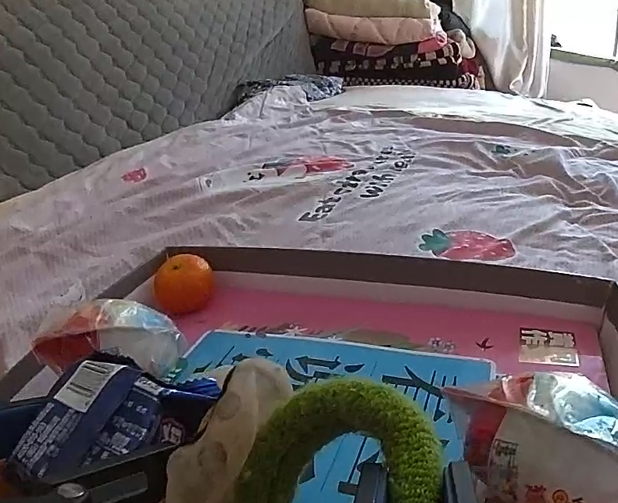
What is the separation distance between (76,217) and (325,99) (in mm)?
1016

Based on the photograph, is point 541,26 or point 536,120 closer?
point 536,120

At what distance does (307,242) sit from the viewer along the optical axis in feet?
1.310

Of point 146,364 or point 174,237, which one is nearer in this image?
point 146,364

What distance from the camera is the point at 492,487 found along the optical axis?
126 mm

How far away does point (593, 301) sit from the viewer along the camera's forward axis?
0.238 metres

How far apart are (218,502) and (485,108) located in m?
1.200

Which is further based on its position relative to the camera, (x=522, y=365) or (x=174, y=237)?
(x=174, y=237)

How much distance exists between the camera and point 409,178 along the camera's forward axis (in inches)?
20.56

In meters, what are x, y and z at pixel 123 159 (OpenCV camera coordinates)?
(-0.302, -0.156, 0.728)

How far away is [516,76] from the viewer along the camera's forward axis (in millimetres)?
2220

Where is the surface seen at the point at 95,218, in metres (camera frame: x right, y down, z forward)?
(-0.235, -0.045, 0.492)

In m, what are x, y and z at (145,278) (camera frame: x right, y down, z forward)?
(-0.115, 0.014, 0.323)

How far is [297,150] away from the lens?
0.658 metres

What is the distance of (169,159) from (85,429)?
58.6 centimetres

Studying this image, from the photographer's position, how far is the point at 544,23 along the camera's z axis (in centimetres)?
213.5

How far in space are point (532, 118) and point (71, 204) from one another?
967 millimetres

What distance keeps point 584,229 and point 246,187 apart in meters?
0.348

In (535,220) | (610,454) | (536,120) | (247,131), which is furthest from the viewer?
(536,120)

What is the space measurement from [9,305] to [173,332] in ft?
0.673

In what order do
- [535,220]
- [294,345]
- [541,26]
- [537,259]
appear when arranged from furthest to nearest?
[541,26], [535,220], [537,259], [294,345]

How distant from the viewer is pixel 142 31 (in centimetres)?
100.3

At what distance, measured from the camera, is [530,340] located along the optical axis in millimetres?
234
